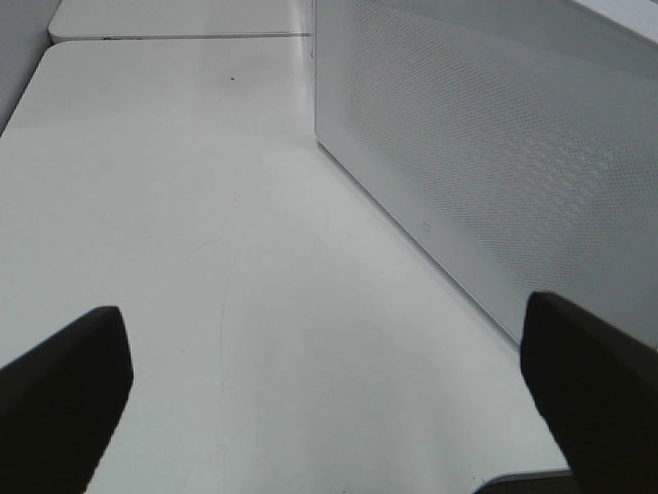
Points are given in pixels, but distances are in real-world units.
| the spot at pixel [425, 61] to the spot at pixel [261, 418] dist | 28 centimetres |
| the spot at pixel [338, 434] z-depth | 36 centimetres |
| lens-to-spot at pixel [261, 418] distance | 36 centimetres |
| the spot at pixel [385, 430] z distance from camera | 36 centimetres |
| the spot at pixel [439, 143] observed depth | 38 centimetres |
